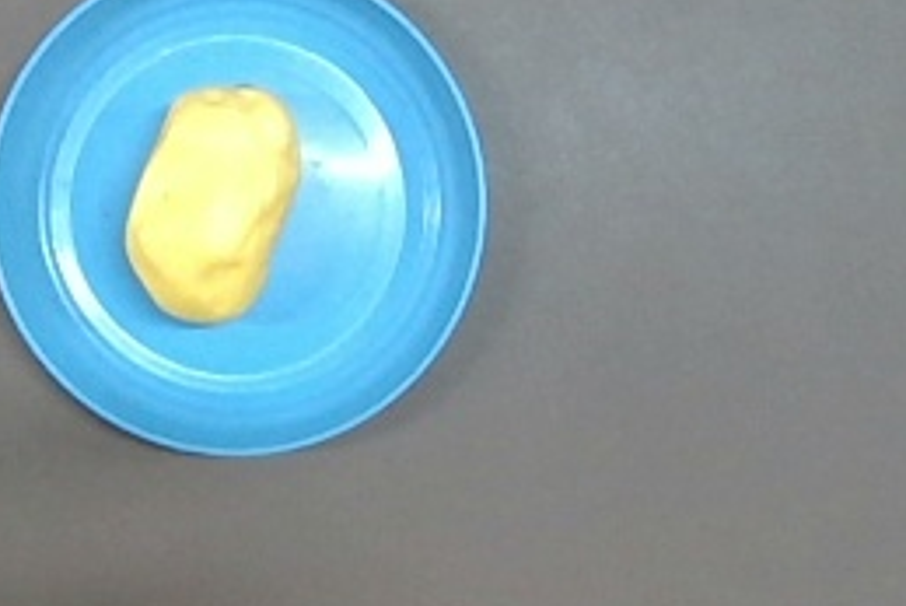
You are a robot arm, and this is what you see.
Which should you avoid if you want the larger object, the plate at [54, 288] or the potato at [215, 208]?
the potato

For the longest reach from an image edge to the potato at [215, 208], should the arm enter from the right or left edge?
right

